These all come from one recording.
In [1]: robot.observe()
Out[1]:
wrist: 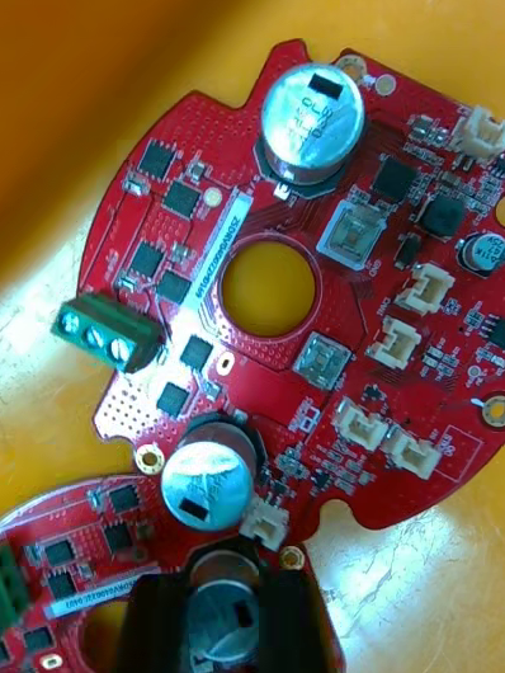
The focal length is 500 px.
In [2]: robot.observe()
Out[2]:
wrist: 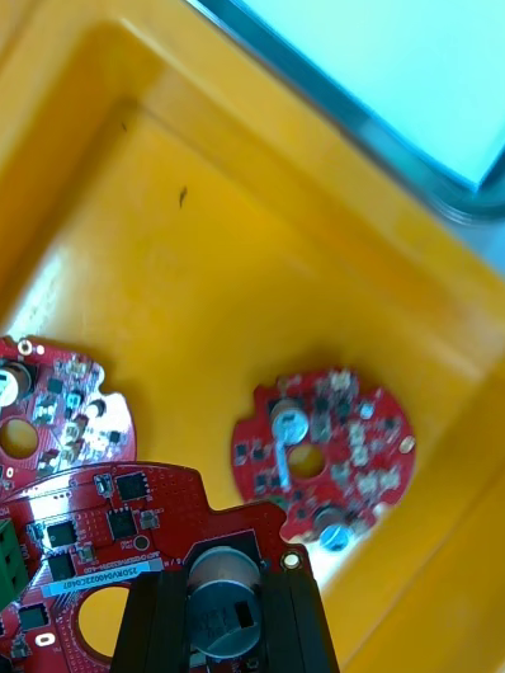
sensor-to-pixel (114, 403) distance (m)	0.218
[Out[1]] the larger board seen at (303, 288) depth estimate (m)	0.114
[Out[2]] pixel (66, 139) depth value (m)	0.178
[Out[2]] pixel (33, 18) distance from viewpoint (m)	0.140
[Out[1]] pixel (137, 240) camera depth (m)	0.111
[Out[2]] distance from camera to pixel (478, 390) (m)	0.266
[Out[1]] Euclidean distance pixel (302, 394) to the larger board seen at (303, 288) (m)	0.024
